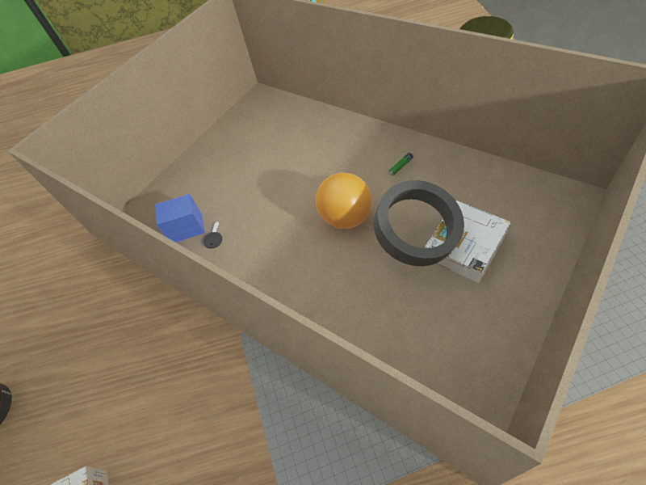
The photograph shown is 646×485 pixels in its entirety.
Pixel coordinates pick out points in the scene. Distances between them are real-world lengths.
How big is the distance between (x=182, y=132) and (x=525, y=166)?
523 mm

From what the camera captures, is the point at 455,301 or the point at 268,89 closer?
the point at 455,301

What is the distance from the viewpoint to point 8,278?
610 millimetres

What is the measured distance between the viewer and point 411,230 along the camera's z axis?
55.0 cm

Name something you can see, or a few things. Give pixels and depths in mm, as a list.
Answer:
- key (213, 238): 587 mm
- box (472, 242): 497 mm
- battery (400, 164): 606 mm

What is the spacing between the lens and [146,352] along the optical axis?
51.1 centimetres

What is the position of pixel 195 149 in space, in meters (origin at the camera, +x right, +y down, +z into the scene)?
(-0.213, -0.155, 0.706)

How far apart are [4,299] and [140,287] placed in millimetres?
201

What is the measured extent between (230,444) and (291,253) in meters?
0.234

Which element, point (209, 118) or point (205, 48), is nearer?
point (205, 48)

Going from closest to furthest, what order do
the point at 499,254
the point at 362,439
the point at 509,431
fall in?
the point at 509,431, the point at 362,439, the point at 499,254

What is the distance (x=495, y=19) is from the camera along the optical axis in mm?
608

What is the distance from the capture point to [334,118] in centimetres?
69.8

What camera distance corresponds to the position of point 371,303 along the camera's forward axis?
50.0cm

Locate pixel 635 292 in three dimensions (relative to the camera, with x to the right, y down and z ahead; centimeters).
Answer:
(34.3, 5.4, 46.5)

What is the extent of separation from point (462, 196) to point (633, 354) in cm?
25.9

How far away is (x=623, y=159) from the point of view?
1.641ft

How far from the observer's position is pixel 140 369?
0.500 m
